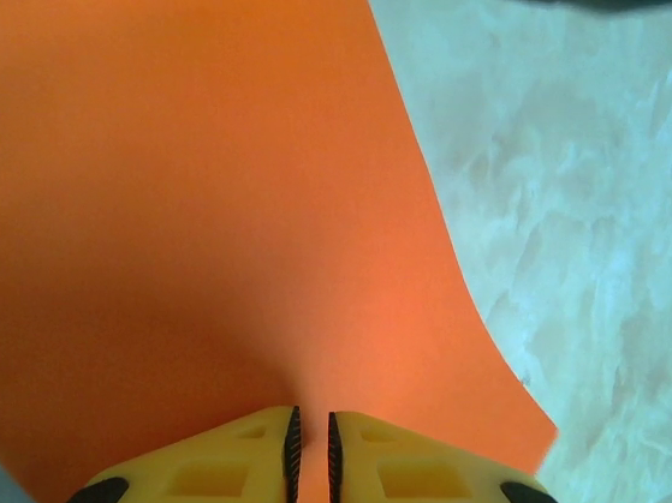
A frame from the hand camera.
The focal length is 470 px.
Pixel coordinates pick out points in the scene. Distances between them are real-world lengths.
direct distance the spot at (x=225, y=175)–the spot at (x=128, y=77): 2 cm
distance from camera to the spot at (x=269, y=390): 9 cm
distant one of the spot at (x=560, y=262), the spot at (x=128, y=77): The spot at (x=560, y=262)
depth reading for the spot at (x=547, y=118): 14 cm
the spot at (x=13, y=13) observed depth: 6 cm
distance between the spot at (x=560, y=262) and the spot at (x=269, y=390): 11 cm
the spot at (x=225, y=175) camera distance: 8 cm
